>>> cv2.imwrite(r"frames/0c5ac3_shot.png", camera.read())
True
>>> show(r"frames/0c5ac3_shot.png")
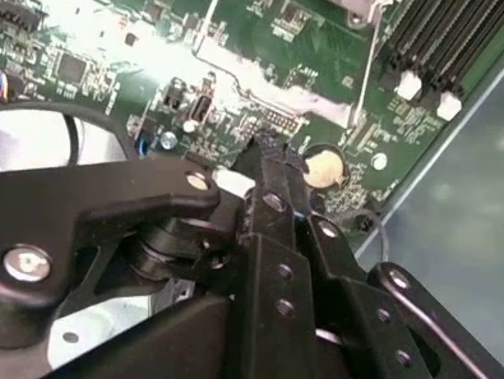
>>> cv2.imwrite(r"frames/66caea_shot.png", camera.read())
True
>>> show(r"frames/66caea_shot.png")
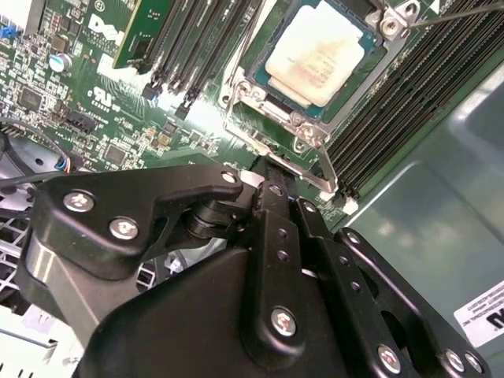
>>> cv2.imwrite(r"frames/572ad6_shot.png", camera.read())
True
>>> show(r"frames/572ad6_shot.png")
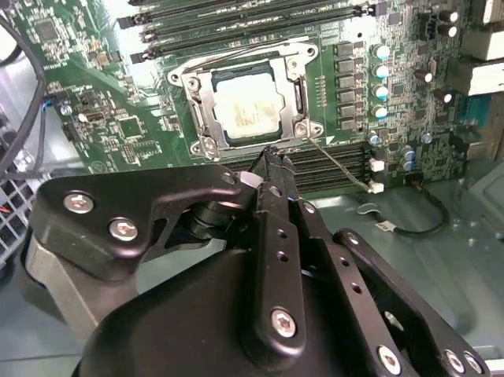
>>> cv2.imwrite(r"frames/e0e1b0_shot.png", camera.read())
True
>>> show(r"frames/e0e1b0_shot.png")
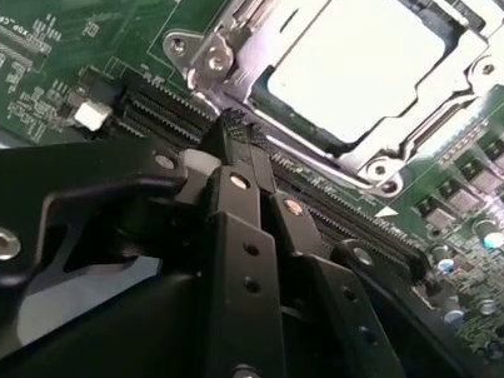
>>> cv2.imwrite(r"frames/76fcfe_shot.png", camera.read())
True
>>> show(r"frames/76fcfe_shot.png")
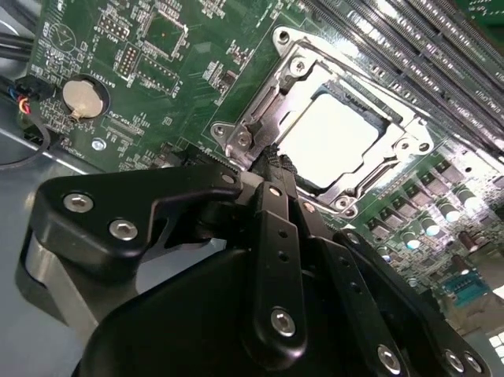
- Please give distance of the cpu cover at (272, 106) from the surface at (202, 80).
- 3.6 cm
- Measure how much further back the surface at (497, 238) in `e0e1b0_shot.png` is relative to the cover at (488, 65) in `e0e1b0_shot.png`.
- 3.7 cm
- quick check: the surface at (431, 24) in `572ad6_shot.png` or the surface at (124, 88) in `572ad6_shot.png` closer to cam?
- The surface at (431, 24) in `572ad6_shot.png`
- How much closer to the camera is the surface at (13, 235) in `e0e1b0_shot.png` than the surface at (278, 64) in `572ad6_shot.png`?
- 13.4 cm
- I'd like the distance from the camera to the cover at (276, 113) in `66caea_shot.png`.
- 18.8 cm
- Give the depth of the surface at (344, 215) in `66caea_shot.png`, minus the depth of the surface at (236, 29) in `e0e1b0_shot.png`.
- 8.6 cm
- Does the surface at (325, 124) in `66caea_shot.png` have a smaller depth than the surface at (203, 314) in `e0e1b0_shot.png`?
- Nope
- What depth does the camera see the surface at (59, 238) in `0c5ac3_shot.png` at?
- 7.6 cm
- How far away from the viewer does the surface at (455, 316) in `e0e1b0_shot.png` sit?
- 22.3 cm
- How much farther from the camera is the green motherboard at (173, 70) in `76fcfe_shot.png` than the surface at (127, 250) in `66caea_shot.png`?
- 8.5 cm
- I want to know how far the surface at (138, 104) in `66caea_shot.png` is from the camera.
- 19.2 cm
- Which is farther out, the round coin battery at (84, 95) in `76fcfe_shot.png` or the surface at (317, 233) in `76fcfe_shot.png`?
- The round coin battery at (84, 95) in `76fcfe_shot.png`
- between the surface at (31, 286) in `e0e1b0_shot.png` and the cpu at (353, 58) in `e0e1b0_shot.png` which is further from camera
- The cpu at (353, 58) in `e0e1b0_shot.png`
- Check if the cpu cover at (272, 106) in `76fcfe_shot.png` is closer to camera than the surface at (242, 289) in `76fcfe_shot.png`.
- Nope
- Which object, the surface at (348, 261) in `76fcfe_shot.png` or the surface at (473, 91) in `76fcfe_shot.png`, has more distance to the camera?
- The surface at (473, 91) in `76fcfe_shot.png`
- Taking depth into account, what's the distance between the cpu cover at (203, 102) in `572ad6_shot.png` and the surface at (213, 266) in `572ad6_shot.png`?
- 16.3 cm
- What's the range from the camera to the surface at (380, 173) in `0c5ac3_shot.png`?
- 25.0 cm
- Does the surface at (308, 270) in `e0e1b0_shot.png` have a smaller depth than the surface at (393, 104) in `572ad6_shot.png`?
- Yep
